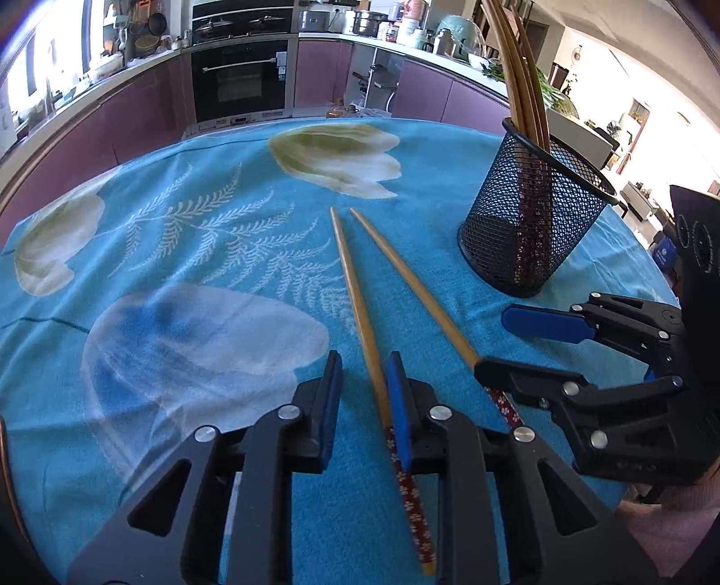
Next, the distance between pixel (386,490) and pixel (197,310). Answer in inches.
They're about 5.1 inches apart.
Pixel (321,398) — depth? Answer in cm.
Roughly 8.7 centimeters.
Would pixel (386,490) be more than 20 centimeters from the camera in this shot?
no
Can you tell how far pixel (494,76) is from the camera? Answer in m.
I'd estimate 0.602 meters.
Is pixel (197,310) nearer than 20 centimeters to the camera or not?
yes
